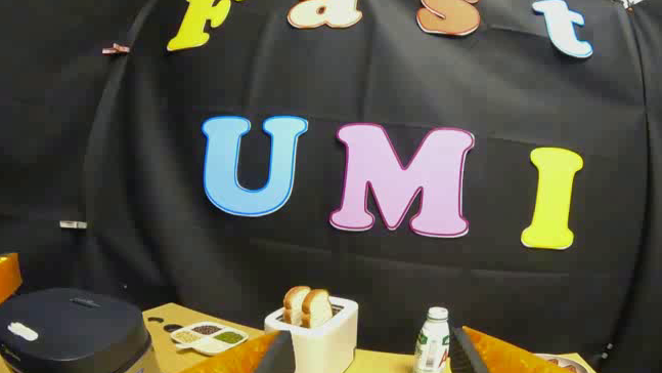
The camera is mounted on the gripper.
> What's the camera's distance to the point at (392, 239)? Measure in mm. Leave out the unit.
827
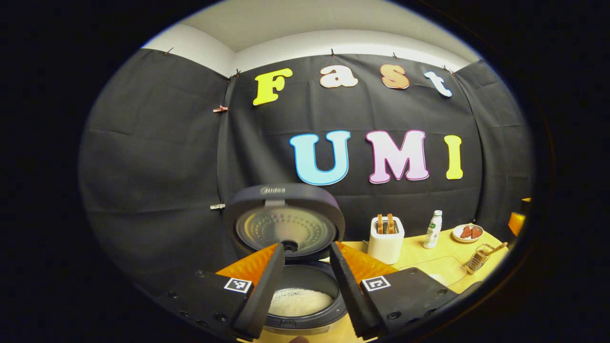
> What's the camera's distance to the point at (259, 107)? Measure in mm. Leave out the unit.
896
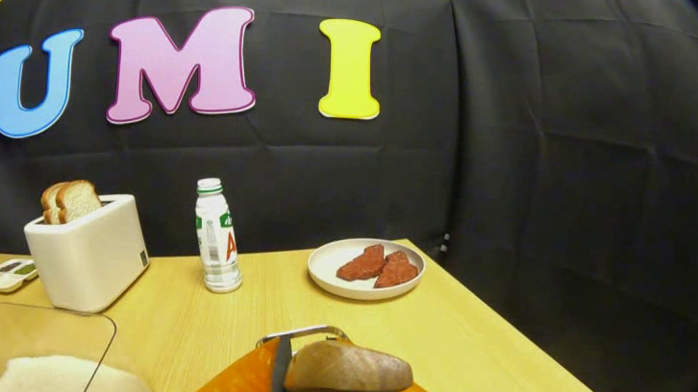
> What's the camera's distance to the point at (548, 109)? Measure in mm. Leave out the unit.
668
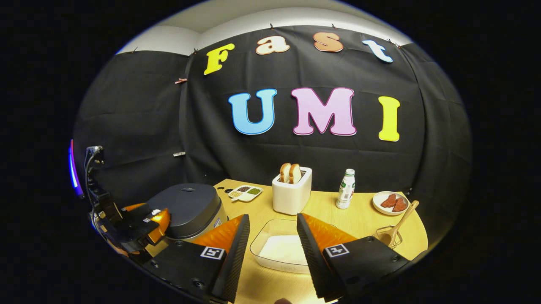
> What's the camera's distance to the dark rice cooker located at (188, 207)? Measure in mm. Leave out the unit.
249
